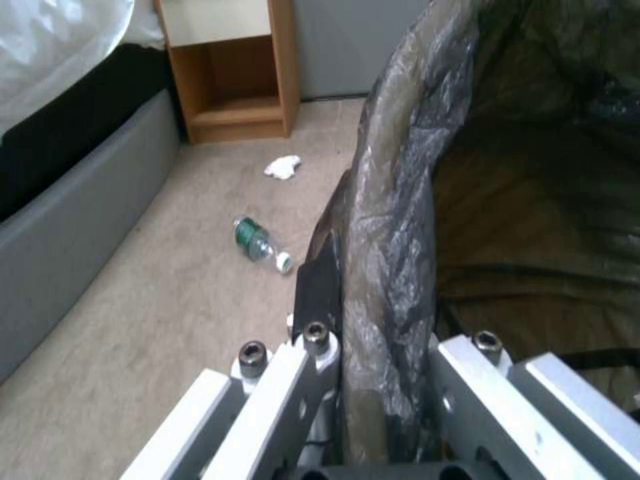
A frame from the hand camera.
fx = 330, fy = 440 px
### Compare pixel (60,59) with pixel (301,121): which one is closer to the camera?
pixel (60,59)

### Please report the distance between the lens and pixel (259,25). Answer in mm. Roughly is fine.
1066 millimetres

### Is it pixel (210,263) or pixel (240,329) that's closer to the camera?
pixel (240,329)

